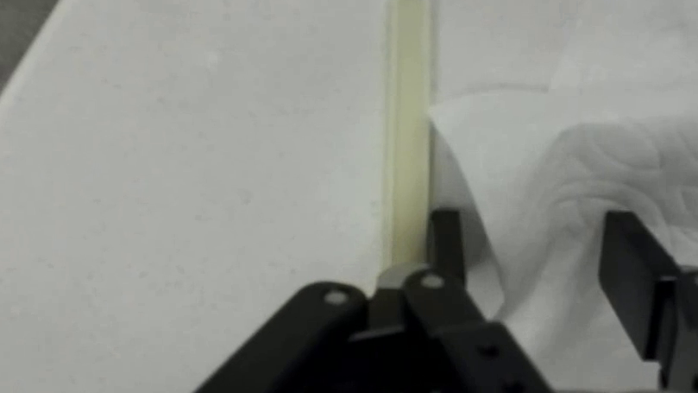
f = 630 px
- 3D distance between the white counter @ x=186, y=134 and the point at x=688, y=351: 4 in
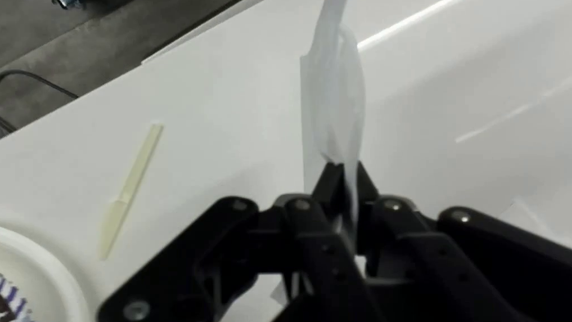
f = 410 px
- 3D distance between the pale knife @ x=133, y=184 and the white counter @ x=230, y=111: 5 in
